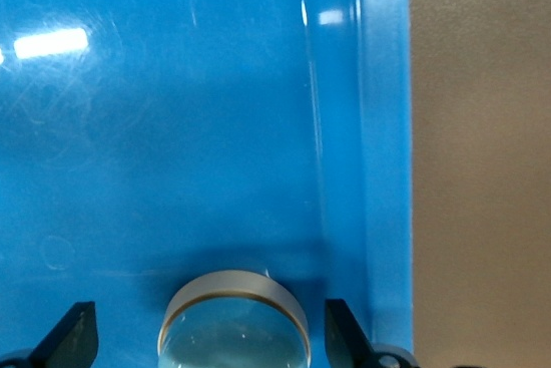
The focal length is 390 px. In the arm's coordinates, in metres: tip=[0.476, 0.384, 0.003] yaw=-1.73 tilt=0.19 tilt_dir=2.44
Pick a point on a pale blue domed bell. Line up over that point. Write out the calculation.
Pale blue domed bell: at (233, 339)
Spot straight below the gripper: (210, 307)
Offset right in the image ≈ 0.012 m
Offset up in the image ≈ 0.006 m (measured in the arm's xy plane; from this camera angle, the point appears below the landing spot)
Image right, in the arm's axes = (cos(yaw), sin(yaw)) = (cos(-1.73), sin(-1.73)) = (-0.159, -0.987)
Image up, in the arm's axes = (-sin(yaw), cos(yaw)) = (0.987, -0.159)
Move = offset right × image right + offset up × image up = 0.012 × (-0.159, -0.987) + 0.006 × (0.987, -0.159) = (0.004, -0.013) m
New position = tip + move = (0.476, 0.384) + (0.004, -0.013) = (0.480, 0.371) m
Length of the move = √(0.004² + (-0.013)²) = 0.014 m
Lined up before the move (within 0.02 m)? 0.014 < 0.02, so yes
